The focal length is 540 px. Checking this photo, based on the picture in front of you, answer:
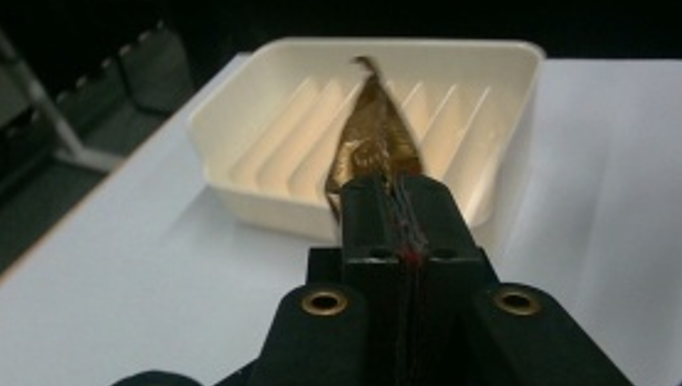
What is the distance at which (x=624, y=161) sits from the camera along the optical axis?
39.1cm

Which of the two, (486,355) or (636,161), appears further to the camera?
(636,161)

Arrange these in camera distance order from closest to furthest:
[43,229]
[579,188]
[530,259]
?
[530,259] < [579,188] < [43,229]

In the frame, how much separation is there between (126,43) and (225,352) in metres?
2.468

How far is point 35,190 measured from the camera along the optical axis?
1.834m

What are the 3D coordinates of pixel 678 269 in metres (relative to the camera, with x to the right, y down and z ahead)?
(0.201, 0.045, 0.315)

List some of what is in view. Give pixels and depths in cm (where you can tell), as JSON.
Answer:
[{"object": "tray", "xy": [237, 129], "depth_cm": 44.0}, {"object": "pouch", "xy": [375, 138]}]

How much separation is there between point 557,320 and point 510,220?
0.317 meters

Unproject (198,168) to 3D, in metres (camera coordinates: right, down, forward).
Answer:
(-0.137, -0.024, 0.515)

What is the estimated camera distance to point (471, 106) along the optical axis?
15.65 inches

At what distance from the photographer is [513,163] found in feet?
1.091

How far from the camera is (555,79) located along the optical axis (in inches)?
19.09

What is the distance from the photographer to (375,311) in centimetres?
8.0

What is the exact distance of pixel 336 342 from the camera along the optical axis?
0.065m

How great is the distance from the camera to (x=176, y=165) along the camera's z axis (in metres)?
0.527

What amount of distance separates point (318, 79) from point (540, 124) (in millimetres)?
189

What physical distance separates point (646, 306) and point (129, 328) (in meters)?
0.339

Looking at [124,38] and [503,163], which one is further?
[124,38]
